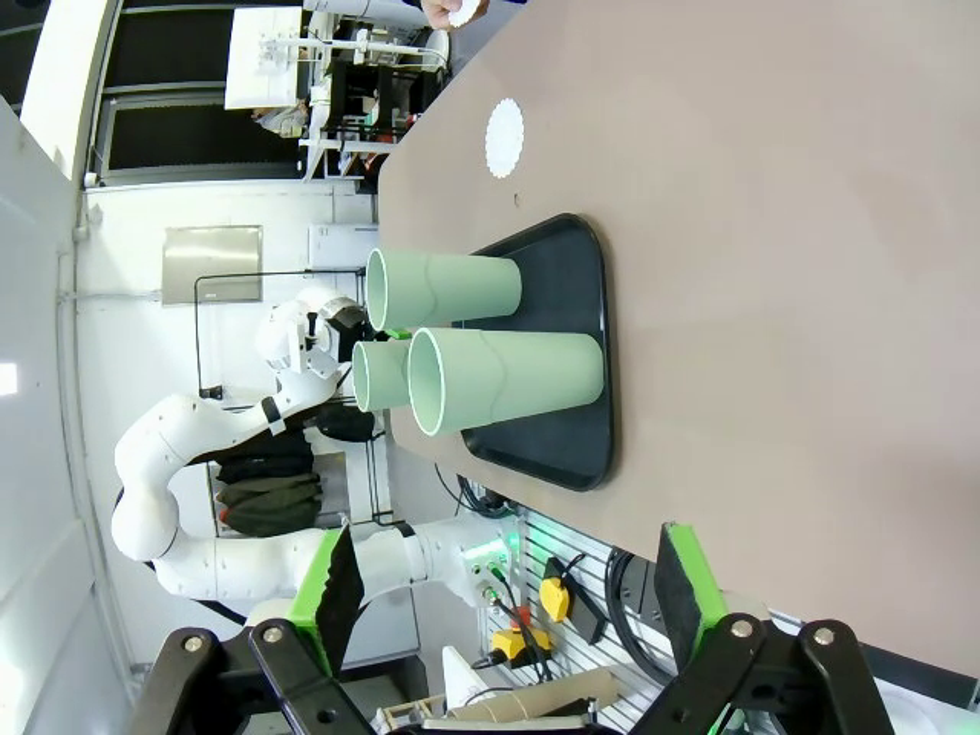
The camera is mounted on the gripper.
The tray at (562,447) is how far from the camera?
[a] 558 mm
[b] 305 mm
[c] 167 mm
[a] 558 mm
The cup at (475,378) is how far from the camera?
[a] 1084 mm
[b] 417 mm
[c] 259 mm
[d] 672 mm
[b] 417 mm
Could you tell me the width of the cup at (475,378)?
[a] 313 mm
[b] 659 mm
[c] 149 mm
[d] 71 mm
[d] 71 mm
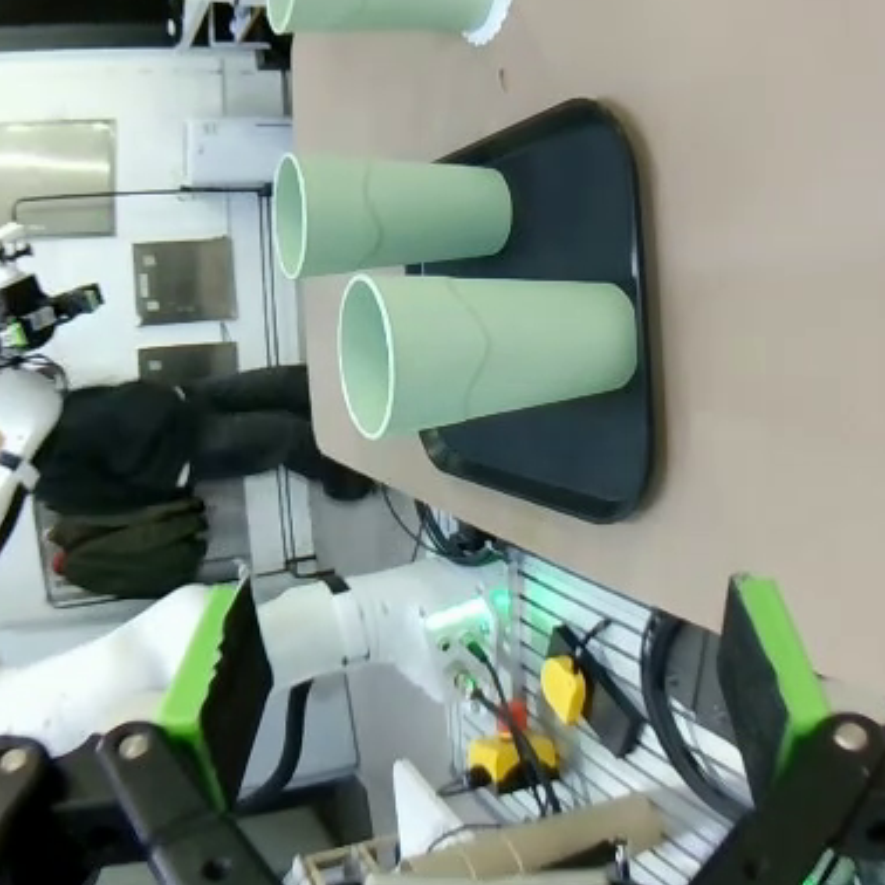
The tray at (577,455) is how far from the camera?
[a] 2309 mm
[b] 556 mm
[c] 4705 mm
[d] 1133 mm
[b] 556 mm
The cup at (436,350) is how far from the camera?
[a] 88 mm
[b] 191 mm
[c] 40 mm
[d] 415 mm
[d] 415 mm
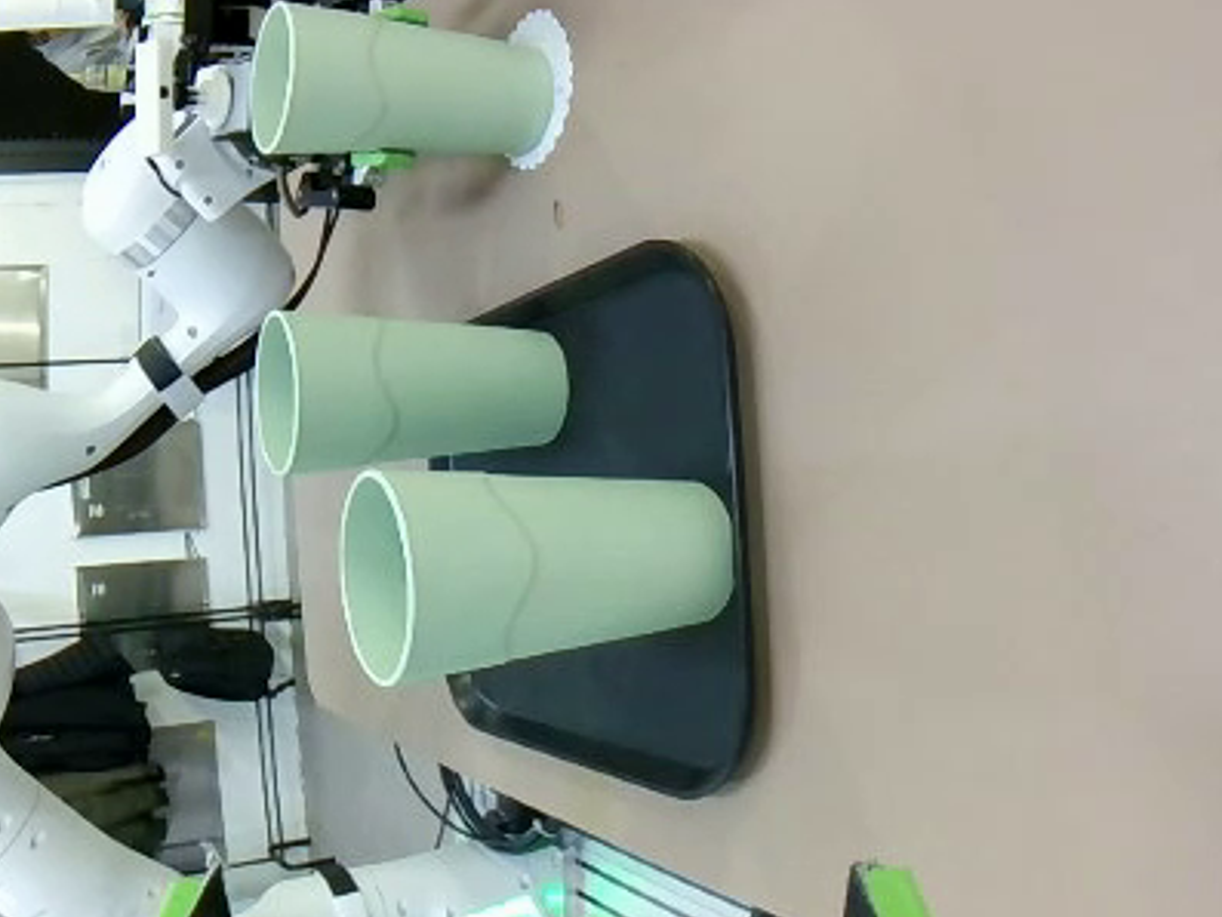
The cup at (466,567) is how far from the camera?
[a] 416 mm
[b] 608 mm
[a] 416 mm
